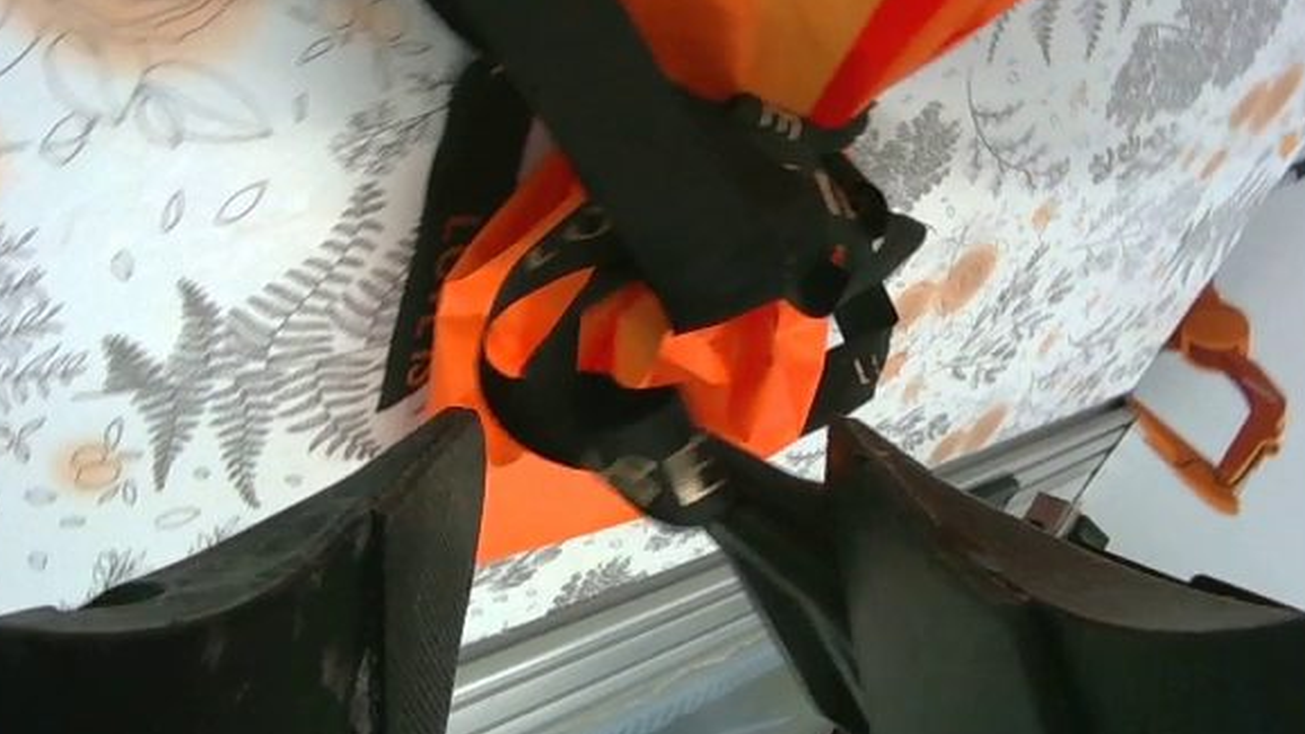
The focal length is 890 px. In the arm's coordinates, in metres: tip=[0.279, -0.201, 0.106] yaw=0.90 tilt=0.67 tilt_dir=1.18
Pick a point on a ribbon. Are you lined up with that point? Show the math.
Ribbon: at (585, 91)
Spot straight below the gripper: (648, 426)
Error right in the image: about 0.017 m (measured in the arm's xy plane; from this camera angle, the point appears left of the landing spot)
Error up in the image: about 0.039 m
Image right, in the arm's axes = (cos(yaw), sin(yaw)) = (cos(0.90), sin(0.90)) = (0.622, 0.783)
Image up, in the arm's axes = (-sin(yaw), cos(yaw)) = (-0.783, 0.622)
Move = error right * image right + error up * image up = 0.017 * (0.622, 0.783) + 0.039 * (-0.783, 0.622) = (-0.020, 0.038) m
Target = tip + move = (0.279, -0.201) + (-0.020, 0.038) = (0.259, -0.163) m
Length of the move = sqrt((-0.020)^2 + 0.038^2) = 0.043 m
Lined up (within 0.02 m)? 0.043 >= 0.02, so no
